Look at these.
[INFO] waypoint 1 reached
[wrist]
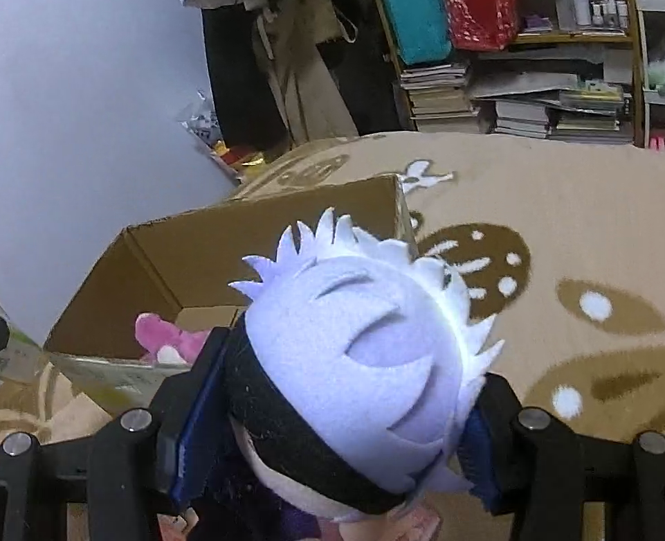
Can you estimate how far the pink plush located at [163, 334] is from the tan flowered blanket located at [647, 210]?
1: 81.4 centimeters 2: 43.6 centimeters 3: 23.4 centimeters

2

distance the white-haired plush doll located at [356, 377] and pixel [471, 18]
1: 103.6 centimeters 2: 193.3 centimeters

1

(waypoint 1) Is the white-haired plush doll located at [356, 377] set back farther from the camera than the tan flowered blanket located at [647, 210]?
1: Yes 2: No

2

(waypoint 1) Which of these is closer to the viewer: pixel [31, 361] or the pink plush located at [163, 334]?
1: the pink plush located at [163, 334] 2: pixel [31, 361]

2

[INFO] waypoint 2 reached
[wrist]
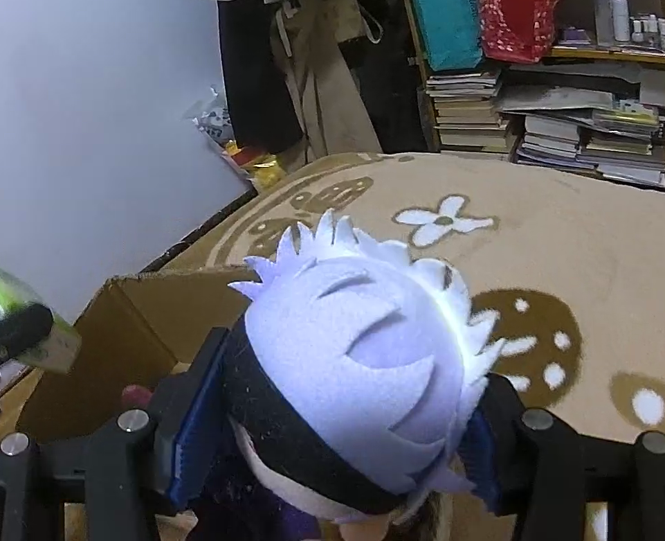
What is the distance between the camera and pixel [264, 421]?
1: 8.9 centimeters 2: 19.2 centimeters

1

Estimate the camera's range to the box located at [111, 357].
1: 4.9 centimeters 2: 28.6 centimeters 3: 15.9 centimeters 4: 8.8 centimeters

2

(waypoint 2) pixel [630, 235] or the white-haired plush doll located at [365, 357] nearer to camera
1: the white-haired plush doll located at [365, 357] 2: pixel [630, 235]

1

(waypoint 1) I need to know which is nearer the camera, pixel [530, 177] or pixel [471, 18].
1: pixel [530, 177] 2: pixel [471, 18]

1

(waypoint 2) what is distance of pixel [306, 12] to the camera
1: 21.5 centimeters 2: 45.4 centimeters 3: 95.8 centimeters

3

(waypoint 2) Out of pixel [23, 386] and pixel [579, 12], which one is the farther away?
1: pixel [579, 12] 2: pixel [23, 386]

1

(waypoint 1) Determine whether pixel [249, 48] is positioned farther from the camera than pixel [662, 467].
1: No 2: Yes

2

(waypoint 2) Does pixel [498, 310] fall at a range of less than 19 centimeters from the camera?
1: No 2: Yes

1

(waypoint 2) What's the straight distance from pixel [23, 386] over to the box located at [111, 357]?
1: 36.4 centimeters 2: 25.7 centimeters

2

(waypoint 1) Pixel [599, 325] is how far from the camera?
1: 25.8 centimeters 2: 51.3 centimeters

1

